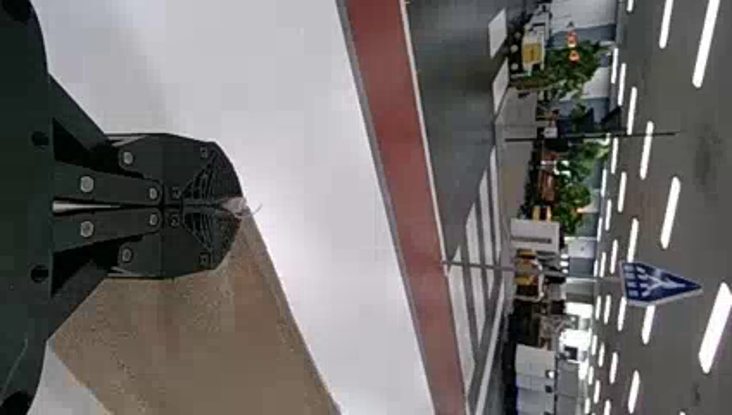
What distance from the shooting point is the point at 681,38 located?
5810mm

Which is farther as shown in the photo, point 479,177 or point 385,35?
point 479,177

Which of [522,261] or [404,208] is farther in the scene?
[522,261]

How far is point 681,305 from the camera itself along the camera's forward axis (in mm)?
5423

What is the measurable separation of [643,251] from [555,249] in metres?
2.144

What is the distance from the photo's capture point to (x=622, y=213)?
9997mm

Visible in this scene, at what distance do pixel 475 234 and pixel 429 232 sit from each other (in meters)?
2.016

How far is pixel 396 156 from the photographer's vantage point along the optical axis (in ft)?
9.437

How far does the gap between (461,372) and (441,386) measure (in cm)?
86.7

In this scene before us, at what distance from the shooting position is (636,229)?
8494 mm

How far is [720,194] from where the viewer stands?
426.0 cm

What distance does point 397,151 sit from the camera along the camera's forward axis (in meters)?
2.892

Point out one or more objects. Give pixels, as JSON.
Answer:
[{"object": "towel", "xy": [208, 344]}]

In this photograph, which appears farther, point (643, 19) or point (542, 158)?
point (542, 158)

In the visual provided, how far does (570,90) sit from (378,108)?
7.164m

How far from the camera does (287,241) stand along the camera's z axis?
45.7 cm

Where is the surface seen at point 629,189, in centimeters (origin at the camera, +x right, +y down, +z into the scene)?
(659.1, -41.5, 929.1)

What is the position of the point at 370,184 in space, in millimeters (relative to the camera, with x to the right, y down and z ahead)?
(7, -35, 604)
